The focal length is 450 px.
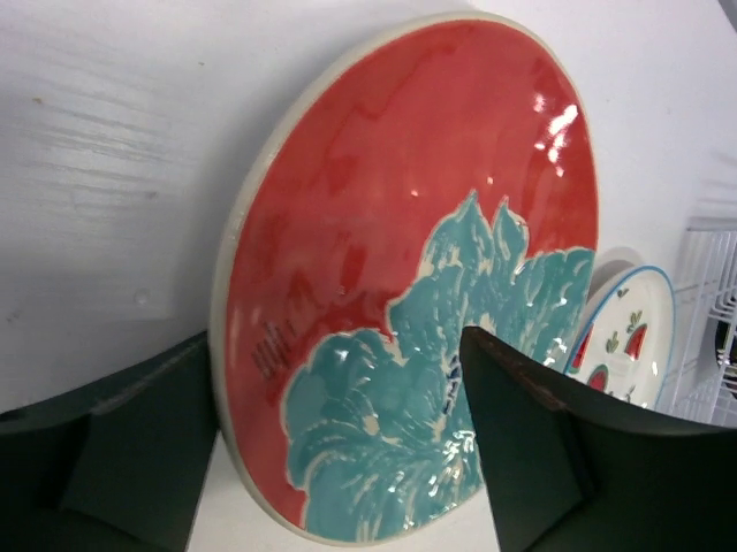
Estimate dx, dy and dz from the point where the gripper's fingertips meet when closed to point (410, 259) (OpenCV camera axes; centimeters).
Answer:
(2.4, -2.6, 3.2)

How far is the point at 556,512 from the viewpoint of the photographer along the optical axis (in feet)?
0.248

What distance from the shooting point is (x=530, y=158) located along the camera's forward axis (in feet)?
0.680

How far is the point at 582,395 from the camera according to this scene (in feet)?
0.287

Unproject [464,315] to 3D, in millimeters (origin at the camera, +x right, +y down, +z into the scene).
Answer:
(47, 15, 213)

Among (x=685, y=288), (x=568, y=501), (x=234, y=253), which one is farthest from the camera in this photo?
(x=685, y=288)

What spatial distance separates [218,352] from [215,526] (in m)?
0.079

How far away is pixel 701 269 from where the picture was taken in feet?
1.530

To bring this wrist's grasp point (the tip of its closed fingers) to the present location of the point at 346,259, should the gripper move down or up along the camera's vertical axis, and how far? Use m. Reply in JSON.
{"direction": "up", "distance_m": 0.025}

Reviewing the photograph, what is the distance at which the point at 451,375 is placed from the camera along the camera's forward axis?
21.8cm

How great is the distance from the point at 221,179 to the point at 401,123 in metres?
0.062

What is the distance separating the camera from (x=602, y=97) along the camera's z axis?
262 millimetres

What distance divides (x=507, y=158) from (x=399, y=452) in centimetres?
14.1

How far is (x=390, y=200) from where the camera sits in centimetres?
16.3

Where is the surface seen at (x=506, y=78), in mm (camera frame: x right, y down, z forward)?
(56, -80, 175)

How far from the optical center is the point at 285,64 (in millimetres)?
138

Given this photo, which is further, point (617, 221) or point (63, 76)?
point (617, 221)

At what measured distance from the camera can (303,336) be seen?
15.3cm

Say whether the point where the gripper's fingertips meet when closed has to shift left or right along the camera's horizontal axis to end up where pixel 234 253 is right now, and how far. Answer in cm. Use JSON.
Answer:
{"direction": "left", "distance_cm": 2.9}

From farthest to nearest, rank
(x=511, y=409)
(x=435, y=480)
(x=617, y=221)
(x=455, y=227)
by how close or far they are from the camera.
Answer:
(x=617, y=221)
(x=435, y=480)
(x=455, y=227)
(x=511, y=409)

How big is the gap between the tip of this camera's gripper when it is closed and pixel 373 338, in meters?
0.031

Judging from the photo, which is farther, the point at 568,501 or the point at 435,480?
the point at 435,480

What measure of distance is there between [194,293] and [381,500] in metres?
0.124

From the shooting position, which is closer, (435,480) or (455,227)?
(455,227)

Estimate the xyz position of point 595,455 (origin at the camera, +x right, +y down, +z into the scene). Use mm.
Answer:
(33, 24, 63)

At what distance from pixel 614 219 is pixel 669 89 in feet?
0.345

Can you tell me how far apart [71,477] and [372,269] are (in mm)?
118
